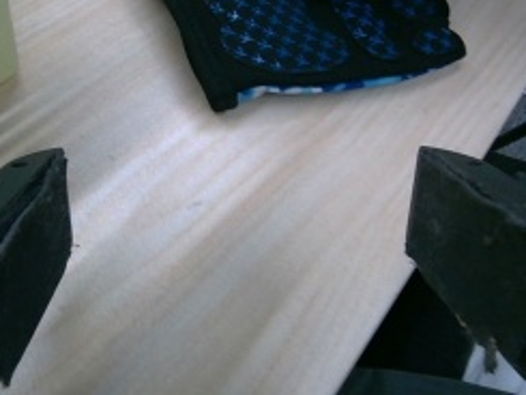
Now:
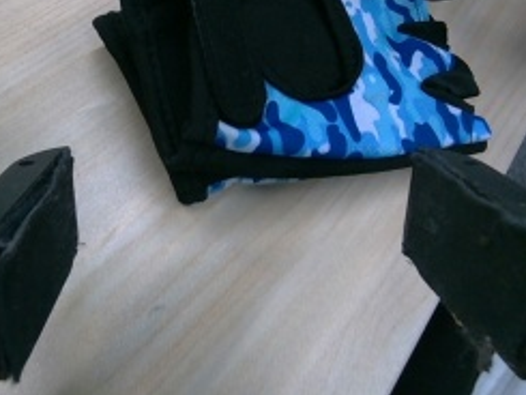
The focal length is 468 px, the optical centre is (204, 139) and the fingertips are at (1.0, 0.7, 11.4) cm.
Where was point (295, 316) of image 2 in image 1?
[319, 215]
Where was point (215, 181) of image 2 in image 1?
[244, 89]
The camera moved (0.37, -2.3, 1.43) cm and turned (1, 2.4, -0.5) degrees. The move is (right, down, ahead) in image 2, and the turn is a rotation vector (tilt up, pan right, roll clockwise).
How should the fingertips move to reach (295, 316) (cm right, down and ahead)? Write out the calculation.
Match in image 1: (319, 215)
Lens distortion: small
Without the rotation = (319, 215) rotated by (-1, -2.4, 0.5) degrees = (298, 224)
Shift in y = 224 - 316 = -92 px
Pixels from centre = 224 - 139 = 85 px
Depth = (focal length * move down - pixels from centre * move ahead) / shift = (468 * (-2.3) - 85 * 1.43) / (-92) = (-1076.4 - 121.55) / (-92) = -1197.95 / (-92) = 13.0 cm
Right of the camera = (x - centre x) * depth / focal length = (295 - 204) * 13.0 / 468 = 2.5 cm
Down from the camera = (y - centre y) * depth / focal length = (316 - 139) * 13.0 / 468 = 4.9 cm
From the fingertips = (right, down, depth) - fingertips = (2.5, 4.9, 13.0) - (1.0, 0.7, 11.4) = (1.5, 4.2, 1.6) cm
Between the fingers? no
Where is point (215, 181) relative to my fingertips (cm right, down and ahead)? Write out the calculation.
Match in image 1: (244, 89)
Lens distortion: small
Without the rotation = (244, 89) rotated by (-1, -2.4, 0.5) degrees = (225, 98)
Shift in y = 98 - 181 = -83 px
Pixels from centre = 98 - 139 = -41 px
Depth = (focal length * move down - pixels from centre * move ahead) / shift = (468 * (-2.3) - (-41) * 1.43) / (-83) = (-1076.4 - (-58.63)) / (-83) = -1017.77 / (-83) = 12.3 cm
Right of the camera = (x - centre x) * depth / focal length = (215 - 204) * 12.3 / 468 = 0.3 cm
Down from the camera = (y - centre y) * depth / focal length = (181 - 139) * 12.3 / 468 = 1.1 cm
From the fingertips = (right, down, depth) - fingertips = (0.3, 1.1, 12.3) - (1.0, 0.7, 11.4) = (-0.7, 0.4, 0.9) cm
Between the fingers? maybe
